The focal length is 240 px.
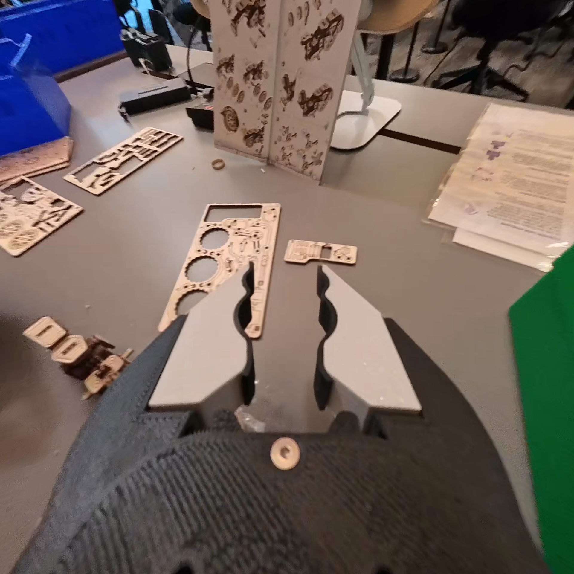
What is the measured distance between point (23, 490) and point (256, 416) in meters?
0.157

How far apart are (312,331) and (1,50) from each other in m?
0.760

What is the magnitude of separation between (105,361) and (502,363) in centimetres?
28.1

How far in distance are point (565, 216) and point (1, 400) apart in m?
0.524

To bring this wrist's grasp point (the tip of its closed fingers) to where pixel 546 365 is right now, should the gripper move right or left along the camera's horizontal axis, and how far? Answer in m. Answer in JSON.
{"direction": "right", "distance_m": 0.152}

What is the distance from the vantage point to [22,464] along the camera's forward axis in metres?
0.166

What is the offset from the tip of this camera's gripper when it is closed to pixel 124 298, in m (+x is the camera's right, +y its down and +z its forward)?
(-0.158, 0.026, 0.080)

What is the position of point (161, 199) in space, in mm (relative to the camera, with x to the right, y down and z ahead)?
(-163, -114, 313)

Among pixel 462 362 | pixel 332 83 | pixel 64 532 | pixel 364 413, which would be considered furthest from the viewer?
pixel 332 83

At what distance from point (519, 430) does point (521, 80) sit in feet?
9.730

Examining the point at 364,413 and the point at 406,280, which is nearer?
the point at 364,413

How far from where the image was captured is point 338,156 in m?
0.329

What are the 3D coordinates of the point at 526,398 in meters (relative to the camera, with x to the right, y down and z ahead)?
(0.152, 0.071, 0.153)

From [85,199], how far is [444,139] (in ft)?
1.624

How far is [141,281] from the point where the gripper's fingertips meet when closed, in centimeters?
17.3

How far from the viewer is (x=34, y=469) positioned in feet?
0.536

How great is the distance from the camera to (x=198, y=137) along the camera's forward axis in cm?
39.3

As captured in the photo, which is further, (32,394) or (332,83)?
(332,83)

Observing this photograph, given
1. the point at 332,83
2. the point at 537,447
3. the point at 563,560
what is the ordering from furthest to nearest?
the point at 332,83
the point at 537,447
the point at 563,560

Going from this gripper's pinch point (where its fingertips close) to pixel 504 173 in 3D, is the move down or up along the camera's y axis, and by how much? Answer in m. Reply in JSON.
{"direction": "up", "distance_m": 0.116}

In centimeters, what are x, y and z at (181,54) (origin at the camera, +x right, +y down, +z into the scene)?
(-28.4, -62.4, 64.6)

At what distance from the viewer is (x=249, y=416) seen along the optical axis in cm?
16.8

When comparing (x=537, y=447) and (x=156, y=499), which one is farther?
(x=537, y=447)

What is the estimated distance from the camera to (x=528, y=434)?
0.146 meters

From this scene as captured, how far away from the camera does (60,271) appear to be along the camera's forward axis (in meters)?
0.261

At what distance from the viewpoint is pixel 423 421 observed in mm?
60

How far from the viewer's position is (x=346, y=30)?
21.4 cm
